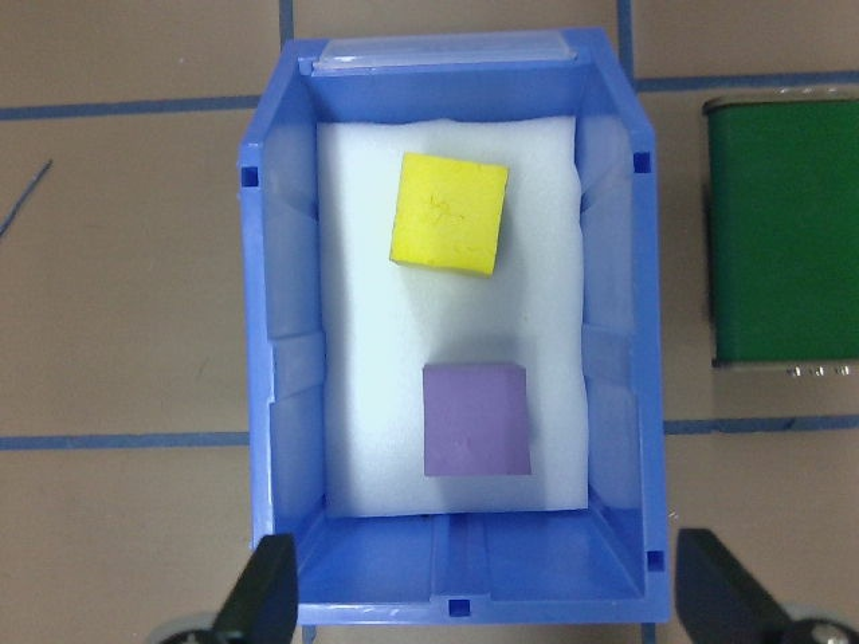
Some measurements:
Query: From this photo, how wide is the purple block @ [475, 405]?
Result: about 5.6 cm
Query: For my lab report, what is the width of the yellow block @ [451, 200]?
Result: about 5.8 cm
